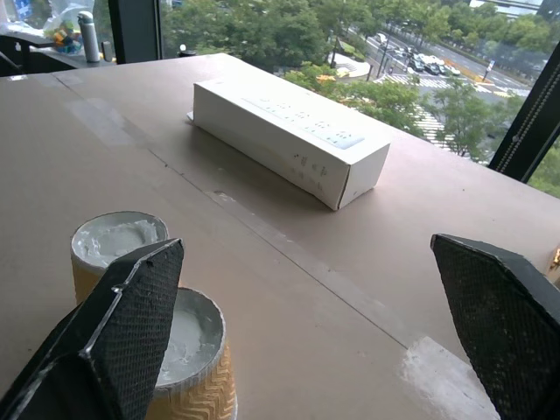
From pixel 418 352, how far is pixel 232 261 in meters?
0.17

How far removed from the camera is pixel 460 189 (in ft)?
1.46

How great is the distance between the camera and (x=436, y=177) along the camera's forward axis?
1.521 ft

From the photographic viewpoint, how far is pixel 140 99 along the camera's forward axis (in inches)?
22.04

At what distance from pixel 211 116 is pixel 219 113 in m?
0.02

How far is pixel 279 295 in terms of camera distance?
0.936 feet

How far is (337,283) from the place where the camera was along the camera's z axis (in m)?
0.30

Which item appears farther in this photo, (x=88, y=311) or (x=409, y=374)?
(x=409, y=374)

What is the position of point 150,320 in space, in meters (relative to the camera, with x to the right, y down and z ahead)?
(-0.028, 0.025, 0.076)

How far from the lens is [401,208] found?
39.8cm

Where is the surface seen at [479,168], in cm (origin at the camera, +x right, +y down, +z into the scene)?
(29.8, -6.2, 50.0)

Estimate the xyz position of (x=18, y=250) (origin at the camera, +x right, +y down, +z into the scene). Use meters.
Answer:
(-0.219, 0.034, 0.290)

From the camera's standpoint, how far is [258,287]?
290mm

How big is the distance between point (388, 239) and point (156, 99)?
0.43 metres

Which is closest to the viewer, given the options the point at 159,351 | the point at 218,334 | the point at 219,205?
the point at 159,351

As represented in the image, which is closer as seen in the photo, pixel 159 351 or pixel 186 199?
pixel 159 351

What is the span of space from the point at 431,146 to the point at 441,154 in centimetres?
2.3

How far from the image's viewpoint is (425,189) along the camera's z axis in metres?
0.44

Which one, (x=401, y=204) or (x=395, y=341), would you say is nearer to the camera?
(x=395, y=341)

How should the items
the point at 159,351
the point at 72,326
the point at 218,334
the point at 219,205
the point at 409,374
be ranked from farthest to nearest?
1. the point at 219,205
2. the point at 409,374
3. the point at 218,334
4. the point at 159,351
5. the point at 72,326

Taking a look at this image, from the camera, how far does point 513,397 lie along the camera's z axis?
0.220ft

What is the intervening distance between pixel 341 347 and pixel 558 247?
28.5 centimetres

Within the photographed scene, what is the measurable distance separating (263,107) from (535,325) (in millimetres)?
395
